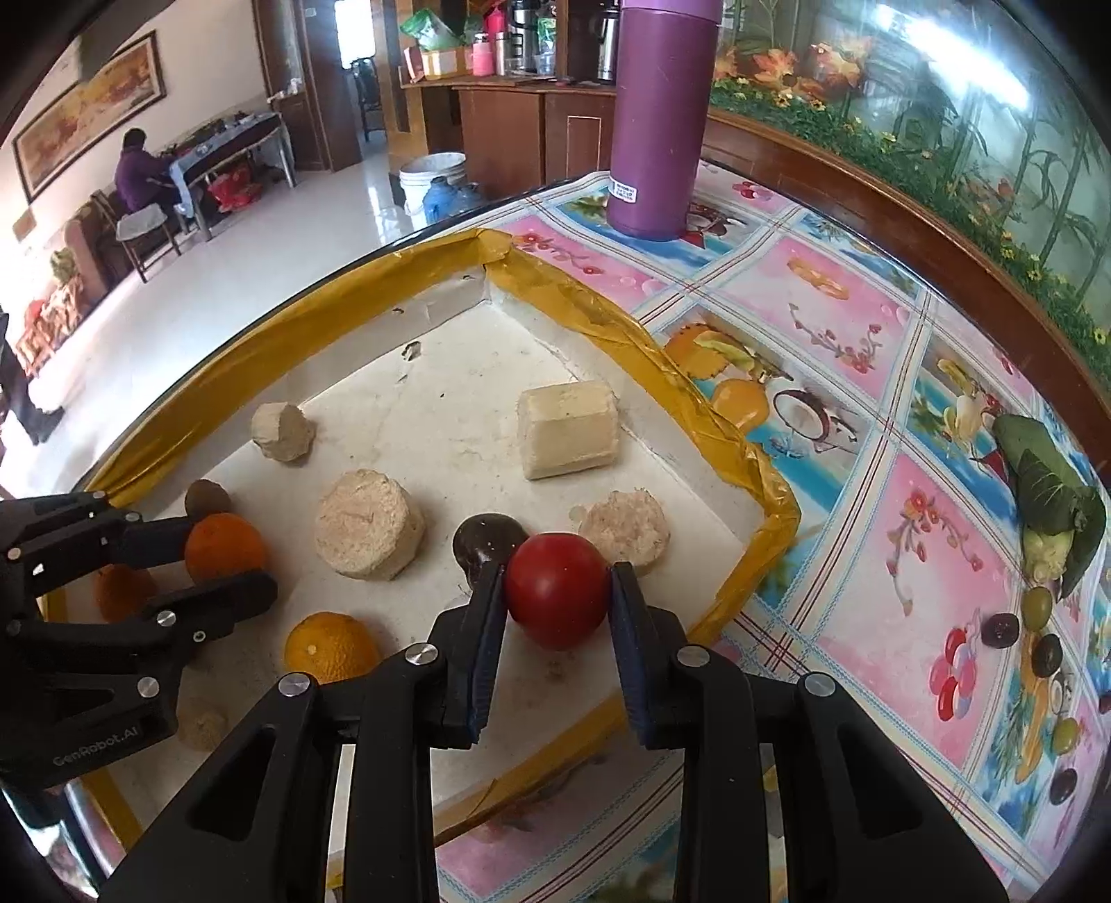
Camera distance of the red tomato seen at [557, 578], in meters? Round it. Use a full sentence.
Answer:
Measured from the camera, the red tomato seen at [557, 578] is 0.11 m away.
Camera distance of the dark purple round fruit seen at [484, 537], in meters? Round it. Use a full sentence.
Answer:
Measured from the camera, the dark purple round fruit seen at [484, 537] is 0.13 m away.
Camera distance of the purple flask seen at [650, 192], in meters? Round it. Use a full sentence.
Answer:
Measured from the camera, the purple flask seen at [650, 192] is 0.24 m away.
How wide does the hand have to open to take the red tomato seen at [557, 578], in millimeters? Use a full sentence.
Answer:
The width of the red tomato seen at [557, 578] is 29 mm.
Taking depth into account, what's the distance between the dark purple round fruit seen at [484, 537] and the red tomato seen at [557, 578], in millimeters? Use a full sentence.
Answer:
The red tomato seen at [557, 578] lies at a distance from the dark purple round fruit seen at [484, 537] of about 33 mm.
